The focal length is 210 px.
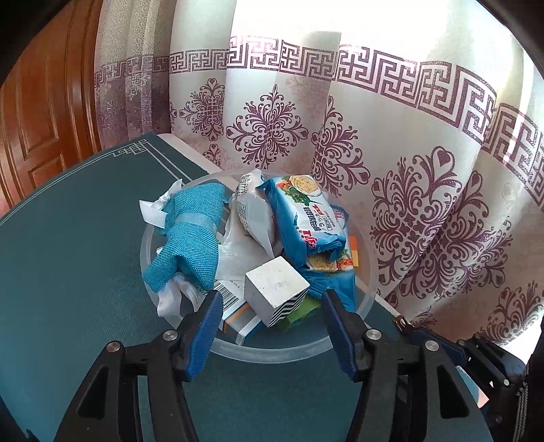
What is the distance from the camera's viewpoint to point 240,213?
0.164m

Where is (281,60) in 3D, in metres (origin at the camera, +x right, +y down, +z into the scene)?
(0.011, -0.242, 0.206)

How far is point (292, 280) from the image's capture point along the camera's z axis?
0.132 metres

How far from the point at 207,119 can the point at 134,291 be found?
38.3 cm

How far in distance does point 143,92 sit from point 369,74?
46.8 cm

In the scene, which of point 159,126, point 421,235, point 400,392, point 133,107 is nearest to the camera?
point 400,392

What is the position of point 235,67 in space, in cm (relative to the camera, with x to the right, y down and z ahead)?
(-4.8, -21.6, 19.4)

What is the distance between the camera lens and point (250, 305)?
5.55 inches

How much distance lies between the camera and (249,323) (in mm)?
133

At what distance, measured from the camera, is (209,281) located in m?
0.120

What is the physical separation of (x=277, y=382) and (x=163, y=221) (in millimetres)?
158

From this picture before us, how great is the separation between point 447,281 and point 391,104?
0.177 m

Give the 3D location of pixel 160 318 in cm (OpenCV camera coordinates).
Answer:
(-9.6, 6.7, 15.1)

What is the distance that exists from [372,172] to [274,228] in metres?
0.130

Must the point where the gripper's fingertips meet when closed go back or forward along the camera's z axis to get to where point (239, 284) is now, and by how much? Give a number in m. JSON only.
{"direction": "forward", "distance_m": 0.025}

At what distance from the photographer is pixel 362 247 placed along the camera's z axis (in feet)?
0.681

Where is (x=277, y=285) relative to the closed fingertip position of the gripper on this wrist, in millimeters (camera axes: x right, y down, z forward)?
(3, -6, -3)

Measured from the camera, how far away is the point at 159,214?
156mm

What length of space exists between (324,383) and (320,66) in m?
0.368

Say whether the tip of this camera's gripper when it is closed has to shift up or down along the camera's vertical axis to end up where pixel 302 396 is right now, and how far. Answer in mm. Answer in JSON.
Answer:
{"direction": "down", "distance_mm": 86}

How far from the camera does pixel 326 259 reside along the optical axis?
0.152 meters

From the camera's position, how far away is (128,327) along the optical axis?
13.6 centimetres

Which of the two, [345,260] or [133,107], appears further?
[133,107]

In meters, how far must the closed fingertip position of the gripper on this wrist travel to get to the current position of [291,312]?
0.027

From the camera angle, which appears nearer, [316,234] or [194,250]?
[194,250]

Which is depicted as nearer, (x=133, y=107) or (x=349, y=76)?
(x=349, y=76)

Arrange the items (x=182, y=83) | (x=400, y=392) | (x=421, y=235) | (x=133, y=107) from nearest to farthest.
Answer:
(x=400, y=392) → (x=421, y=235) → (x=182, y=83) → (x=133, y=107)
